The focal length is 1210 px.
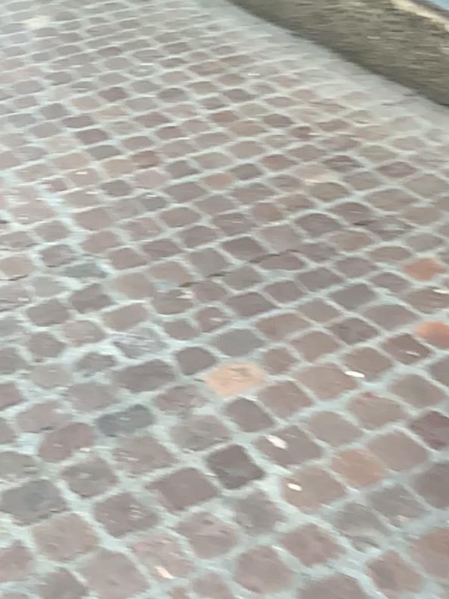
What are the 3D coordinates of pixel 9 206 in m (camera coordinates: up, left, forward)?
(0.23, 0.54, 3.02)

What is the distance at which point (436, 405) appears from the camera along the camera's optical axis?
7.65 feet

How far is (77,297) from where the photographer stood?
105 inches

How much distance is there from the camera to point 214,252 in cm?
282

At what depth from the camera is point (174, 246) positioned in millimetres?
2847

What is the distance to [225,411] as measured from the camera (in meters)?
2.33

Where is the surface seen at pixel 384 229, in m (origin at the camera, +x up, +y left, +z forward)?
(0.17, -0.38, 2.89)

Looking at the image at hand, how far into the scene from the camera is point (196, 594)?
1945mm

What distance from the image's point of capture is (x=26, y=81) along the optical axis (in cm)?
370

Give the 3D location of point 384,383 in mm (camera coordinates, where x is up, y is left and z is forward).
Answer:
(-160, -310, 2397)

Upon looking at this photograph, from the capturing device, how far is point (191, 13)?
4.19 metres

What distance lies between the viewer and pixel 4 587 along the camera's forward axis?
6.41ft
